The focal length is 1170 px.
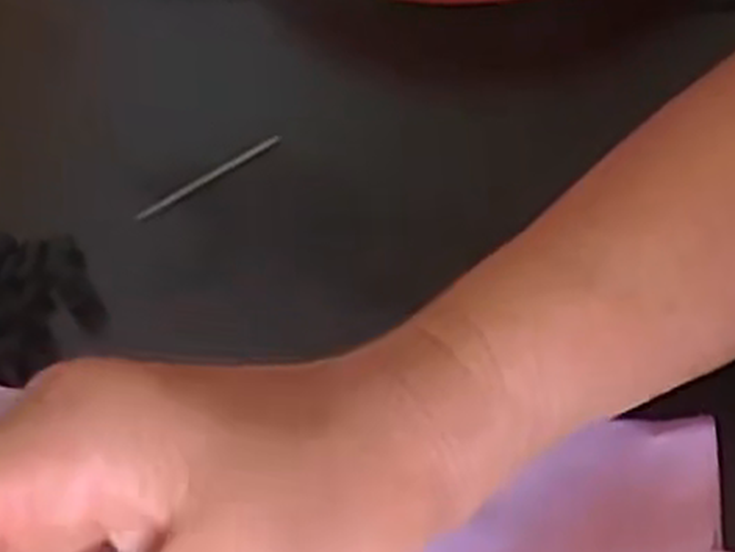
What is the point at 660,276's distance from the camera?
0.924ft

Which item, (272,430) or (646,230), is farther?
(646,230)

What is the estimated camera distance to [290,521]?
23.0 centimetres

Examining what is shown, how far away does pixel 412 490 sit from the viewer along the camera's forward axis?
248mm

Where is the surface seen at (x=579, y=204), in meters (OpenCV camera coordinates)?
(0.057, -0.019, 0.308)

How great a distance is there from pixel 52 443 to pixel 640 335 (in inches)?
5.37

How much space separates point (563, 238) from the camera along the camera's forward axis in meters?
0.30

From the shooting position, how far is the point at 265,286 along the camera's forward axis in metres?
0.42

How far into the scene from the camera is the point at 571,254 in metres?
0.29

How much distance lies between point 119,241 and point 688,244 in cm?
22.1

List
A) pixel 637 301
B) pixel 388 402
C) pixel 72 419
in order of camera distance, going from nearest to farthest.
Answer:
1. pixel 72 419
2. pixel 388 402
3. pixel 637 301

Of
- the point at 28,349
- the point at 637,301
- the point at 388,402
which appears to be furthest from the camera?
the point at 28,349

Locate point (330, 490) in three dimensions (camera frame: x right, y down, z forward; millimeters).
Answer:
(-7, 42, 235)

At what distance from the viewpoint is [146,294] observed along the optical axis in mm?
419

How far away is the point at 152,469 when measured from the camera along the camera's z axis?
0.23 meters

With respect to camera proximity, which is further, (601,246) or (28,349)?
(28,349)

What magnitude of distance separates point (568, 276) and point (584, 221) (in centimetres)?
2.3

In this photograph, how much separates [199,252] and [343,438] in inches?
7.85

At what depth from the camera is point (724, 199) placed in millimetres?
294

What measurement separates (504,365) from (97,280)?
0.20m

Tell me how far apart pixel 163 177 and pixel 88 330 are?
0.07 metres

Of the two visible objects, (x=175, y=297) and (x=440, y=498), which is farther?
(x=175, y=297)

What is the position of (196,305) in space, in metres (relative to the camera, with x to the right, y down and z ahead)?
(-0.058, 0.010, 0.418)
